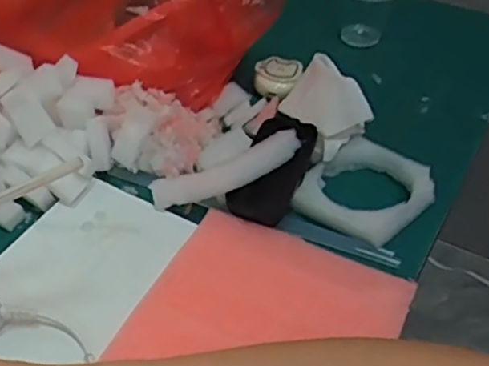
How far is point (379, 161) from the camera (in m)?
0.520
